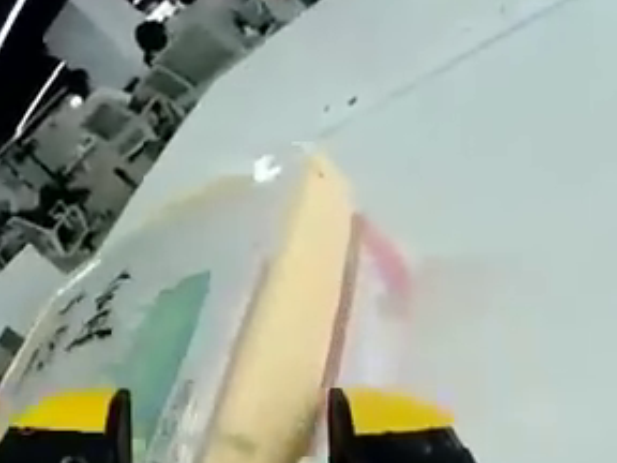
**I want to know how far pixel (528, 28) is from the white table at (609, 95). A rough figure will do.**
12 cm

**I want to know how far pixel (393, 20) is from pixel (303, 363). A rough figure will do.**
47 cm

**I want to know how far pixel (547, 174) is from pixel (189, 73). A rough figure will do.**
247 cm

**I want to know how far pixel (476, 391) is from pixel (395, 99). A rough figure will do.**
26 cm

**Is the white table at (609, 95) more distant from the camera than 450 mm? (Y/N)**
N

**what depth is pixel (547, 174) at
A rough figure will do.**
20 cm

